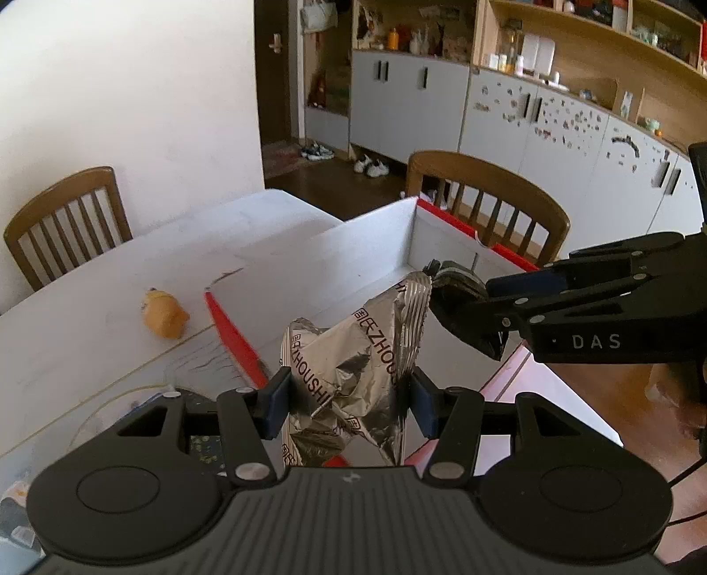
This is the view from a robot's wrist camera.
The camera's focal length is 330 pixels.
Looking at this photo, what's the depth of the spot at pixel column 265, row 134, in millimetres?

roughly 2798 millimetres

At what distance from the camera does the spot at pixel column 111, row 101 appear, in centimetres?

roughly 72.5 centimetres

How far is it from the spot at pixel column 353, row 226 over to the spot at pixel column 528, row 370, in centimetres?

roughly 26.6 centimetres

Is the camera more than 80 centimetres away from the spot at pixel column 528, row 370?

no

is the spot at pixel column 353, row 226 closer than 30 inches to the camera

yes

